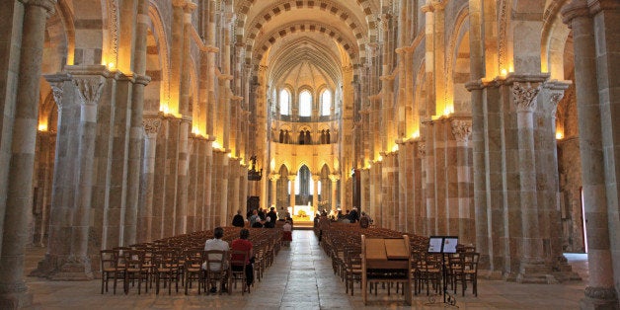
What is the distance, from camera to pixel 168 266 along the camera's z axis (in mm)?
11078

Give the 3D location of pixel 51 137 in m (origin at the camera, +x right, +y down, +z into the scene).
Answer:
(-11.96, -0.80, 23.80)

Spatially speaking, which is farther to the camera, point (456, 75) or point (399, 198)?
point (399, 198)

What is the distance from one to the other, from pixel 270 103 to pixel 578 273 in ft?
152

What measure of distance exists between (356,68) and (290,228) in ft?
80.6

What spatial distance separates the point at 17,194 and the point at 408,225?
1793 cm

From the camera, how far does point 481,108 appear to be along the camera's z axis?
13.5 meters

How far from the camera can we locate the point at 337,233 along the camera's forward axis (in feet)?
58.1

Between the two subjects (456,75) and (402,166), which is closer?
(456,75)

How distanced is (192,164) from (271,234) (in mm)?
6038

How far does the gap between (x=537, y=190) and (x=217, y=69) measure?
18.9 meters

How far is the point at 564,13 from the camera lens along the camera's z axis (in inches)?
335

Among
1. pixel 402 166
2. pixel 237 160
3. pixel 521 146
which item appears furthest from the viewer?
pixel 237 160

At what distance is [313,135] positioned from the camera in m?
63.4

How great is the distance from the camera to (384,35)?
30.5 m

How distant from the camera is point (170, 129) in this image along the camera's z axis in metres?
18.3

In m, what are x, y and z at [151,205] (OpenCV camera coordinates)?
(-5.31, 1.70, 17.22)

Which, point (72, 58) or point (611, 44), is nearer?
point (611, 44)

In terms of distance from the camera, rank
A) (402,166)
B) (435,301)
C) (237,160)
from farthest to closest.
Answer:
(237,160) > (402,166) > (435,301)

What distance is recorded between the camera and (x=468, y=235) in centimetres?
1636

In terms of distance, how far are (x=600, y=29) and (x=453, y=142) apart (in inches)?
371

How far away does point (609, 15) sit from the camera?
791 cm

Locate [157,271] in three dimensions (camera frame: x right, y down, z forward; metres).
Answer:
(-2.95, 2.24, 9.94)
